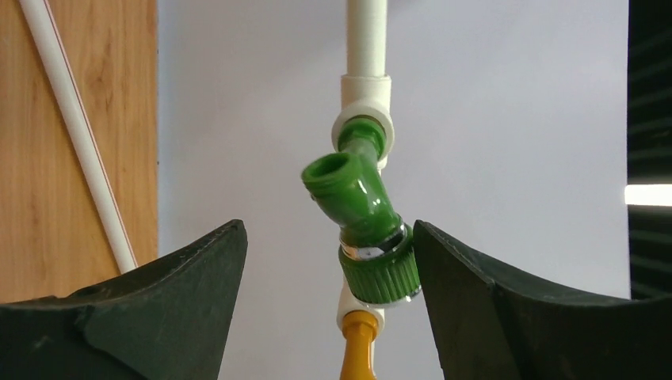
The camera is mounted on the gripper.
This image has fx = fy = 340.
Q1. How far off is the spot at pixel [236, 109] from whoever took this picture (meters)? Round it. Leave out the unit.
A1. 0.68

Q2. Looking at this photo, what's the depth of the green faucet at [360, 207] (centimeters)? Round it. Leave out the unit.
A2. 12

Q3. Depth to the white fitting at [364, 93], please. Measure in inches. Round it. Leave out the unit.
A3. 9

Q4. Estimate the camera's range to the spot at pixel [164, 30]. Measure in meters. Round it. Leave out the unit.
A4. 0.68

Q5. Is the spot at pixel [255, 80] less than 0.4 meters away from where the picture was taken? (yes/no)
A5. no

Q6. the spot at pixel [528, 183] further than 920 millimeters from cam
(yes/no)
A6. no

